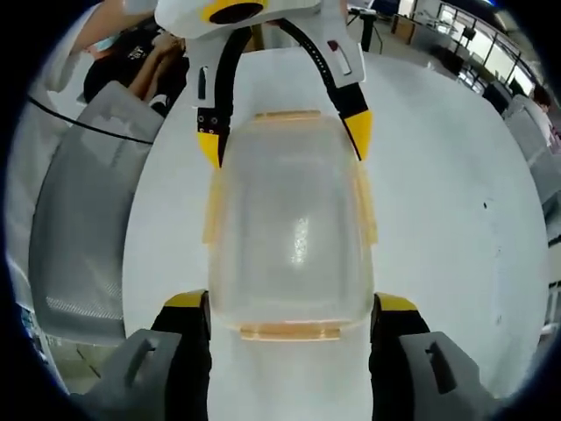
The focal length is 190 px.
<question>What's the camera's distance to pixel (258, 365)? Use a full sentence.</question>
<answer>Measured from the camera, pixel (258, 365) is 147 mm away.</answer>
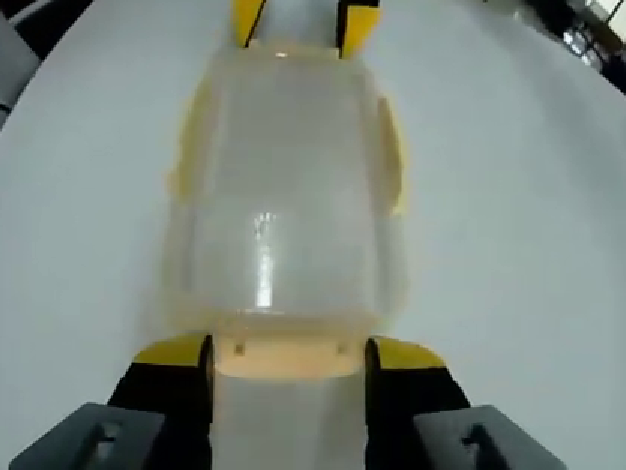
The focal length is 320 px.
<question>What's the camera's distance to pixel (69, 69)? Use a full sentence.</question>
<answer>Measured from the camera, pixel (69, 69) is 165 mm away.</answer>
